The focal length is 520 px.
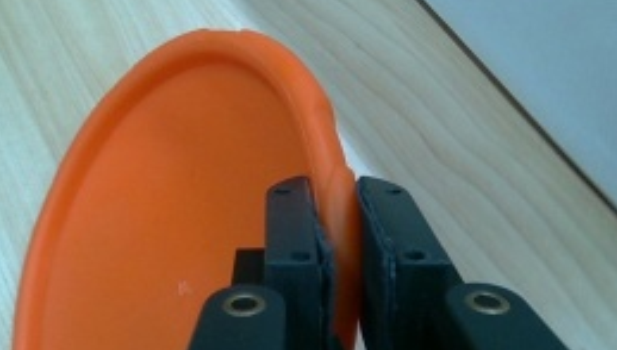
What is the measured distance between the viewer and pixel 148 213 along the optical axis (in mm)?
182

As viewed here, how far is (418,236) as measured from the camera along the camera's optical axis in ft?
0.277

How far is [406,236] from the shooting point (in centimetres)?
8.4

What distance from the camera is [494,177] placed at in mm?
231

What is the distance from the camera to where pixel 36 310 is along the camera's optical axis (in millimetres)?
181

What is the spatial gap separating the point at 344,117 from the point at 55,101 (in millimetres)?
130

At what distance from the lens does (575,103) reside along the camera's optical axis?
0.215m

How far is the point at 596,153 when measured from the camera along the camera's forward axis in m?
0.218

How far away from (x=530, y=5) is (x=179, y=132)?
0.148 metres

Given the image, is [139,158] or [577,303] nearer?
[139,158]

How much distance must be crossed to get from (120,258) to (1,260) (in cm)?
5.3

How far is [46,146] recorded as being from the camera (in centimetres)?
21.7

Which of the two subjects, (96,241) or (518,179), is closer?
(96,241)

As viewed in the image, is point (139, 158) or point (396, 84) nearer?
point (139, 158)

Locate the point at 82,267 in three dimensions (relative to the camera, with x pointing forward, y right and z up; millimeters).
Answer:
(185, -83, -34)

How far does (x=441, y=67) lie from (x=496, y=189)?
2.64 inches

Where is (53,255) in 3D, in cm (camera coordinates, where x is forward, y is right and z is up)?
(18.9, -9.5, -3.0)

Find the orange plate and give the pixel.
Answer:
(179, 255)
